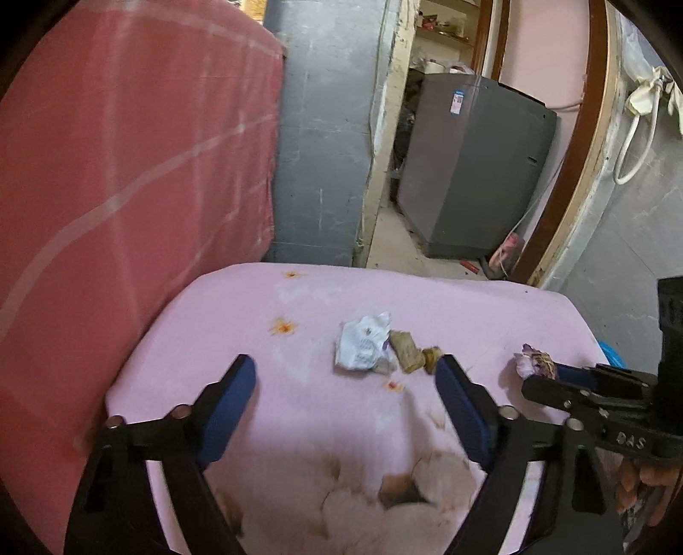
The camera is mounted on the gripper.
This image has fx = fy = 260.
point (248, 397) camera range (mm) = 101
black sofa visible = no
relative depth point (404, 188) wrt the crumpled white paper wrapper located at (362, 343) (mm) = 1201
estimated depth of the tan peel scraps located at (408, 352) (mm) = 171
